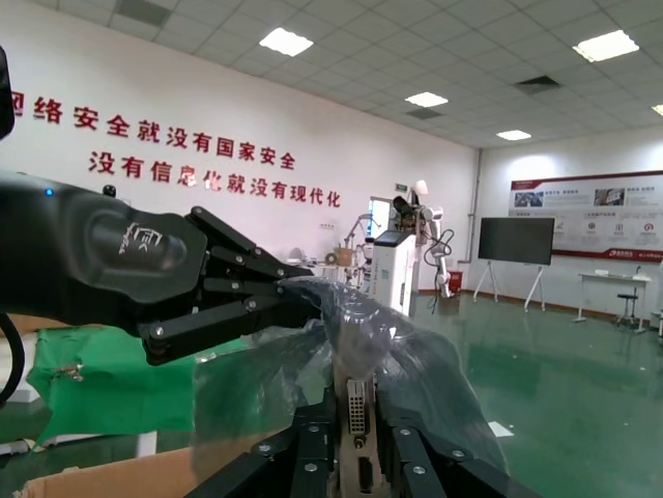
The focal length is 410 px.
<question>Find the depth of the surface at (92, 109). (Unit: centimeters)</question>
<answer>484.4 cm</answer>
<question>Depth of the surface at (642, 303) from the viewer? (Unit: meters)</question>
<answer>5.902 m</answer>
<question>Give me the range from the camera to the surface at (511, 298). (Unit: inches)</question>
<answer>282.5 in</answer>
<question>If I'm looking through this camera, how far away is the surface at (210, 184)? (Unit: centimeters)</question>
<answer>571.4 cm</answer>
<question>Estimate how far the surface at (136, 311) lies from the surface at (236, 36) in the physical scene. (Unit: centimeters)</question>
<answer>530.1 cm</answer>
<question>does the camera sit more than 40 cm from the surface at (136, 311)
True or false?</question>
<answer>False</answer>
